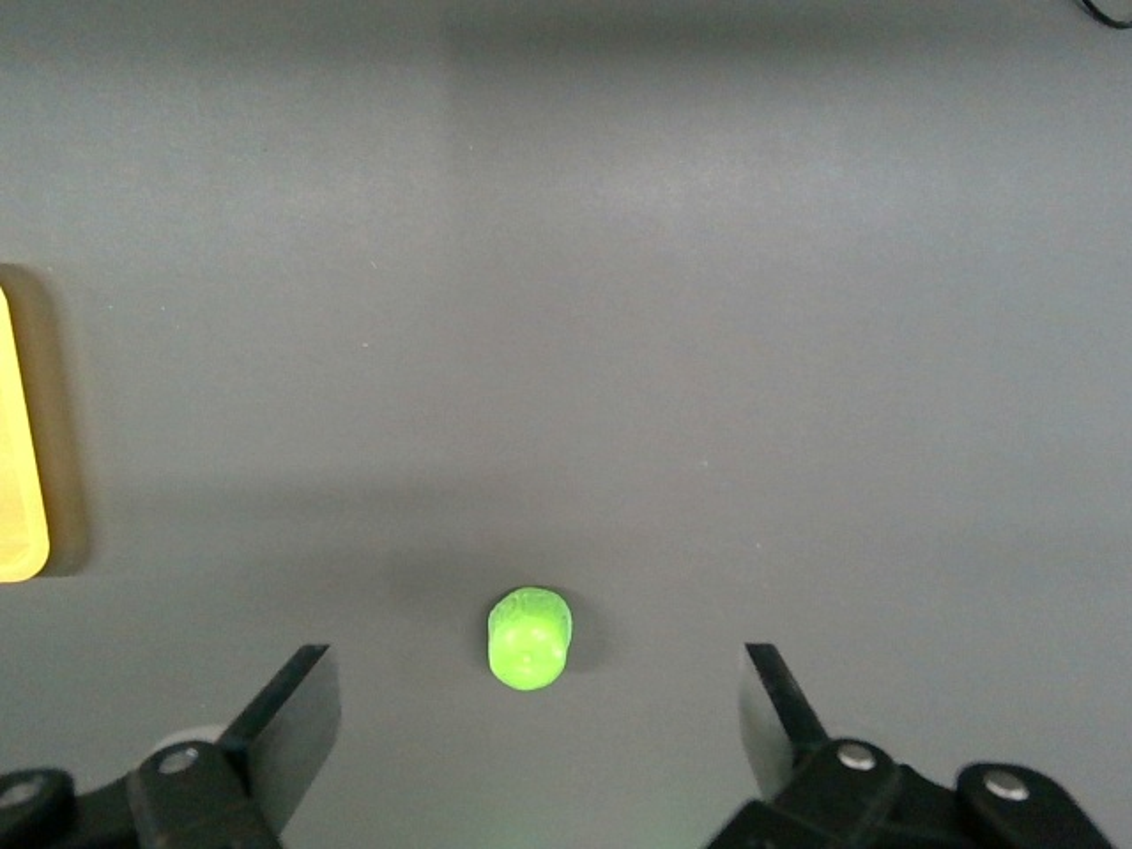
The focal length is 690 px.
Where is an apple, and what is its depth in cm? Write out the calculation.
Pixel: (529, 639)
Edge pixels: (529, 586), (529, 690)
Size in the image = 690 - 586 = 104 px
Real size ≈ 8.3 cm
Distance from the camera = focal length · real size / size in the image = 690 · 8.3 / 104 = 55.1 cm
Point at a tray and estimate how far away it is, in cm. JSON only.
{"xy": [20, 444], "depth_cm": 54.1}
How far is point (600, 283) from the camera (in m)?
0.539
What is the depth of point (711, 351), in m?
0.549
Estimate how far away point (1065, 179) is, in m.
0.522
